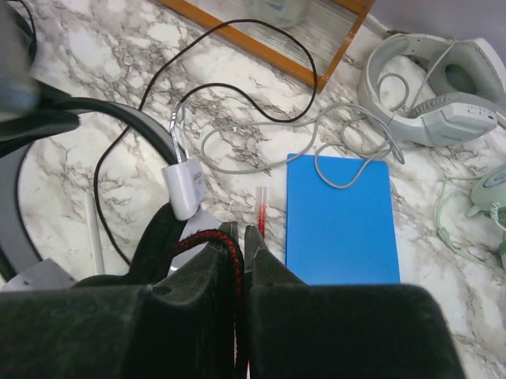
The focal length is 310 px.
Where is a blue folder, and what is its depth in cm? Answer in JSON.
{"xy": [340, 229], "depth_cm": 44.7}
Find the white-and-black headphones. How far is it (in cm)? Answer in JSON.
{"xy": [468, 79], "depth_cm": 47.1}
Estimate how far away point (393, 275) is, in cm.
43.1
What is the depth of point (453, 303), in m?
0.449
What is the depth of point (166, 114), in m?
0.477
